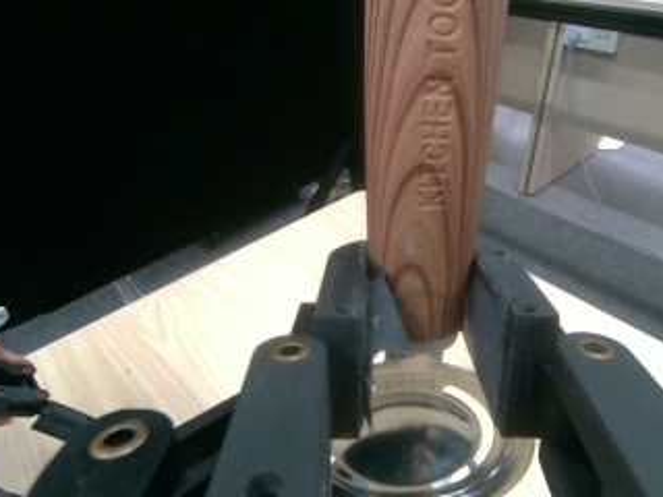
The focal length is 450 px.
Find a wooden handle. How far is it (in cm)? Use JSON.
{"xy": [434, 38], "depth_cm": 7.3}
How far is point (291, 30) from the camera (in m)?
1.223
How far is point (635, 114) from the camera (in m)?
1.673
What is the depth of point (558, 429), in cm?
7.0
